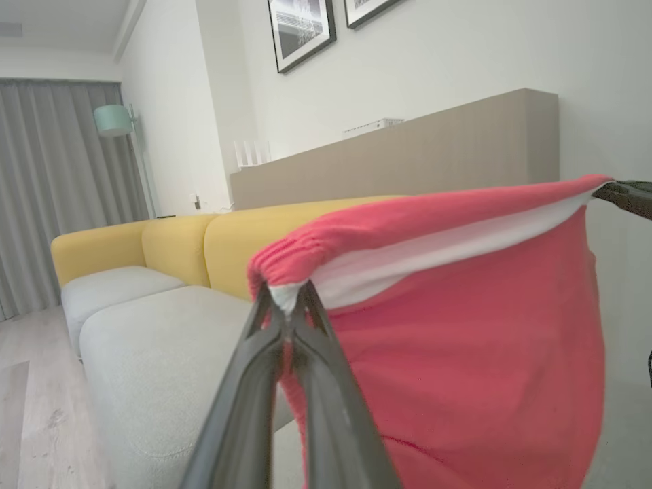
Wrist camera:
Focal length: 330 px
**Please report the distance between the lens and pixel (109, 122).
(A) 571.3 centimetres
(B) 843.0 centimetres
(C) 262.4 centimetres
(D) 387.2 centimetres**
C

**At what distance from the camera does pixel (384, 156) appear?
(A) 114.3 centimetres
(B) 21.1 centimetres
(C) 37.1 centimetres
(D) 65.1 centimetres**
A

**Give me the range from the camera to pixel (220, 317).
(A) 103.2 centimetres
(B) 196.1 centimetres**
A

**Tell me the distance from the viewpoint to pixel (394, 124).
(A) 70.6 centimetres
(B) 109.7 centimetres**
B

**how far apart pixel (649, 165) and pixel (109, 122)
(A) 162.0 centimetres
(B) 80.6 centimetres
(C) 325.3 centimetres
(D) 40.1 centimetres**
C

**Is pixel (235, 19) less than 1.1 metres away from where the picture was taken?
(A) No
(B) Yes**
A

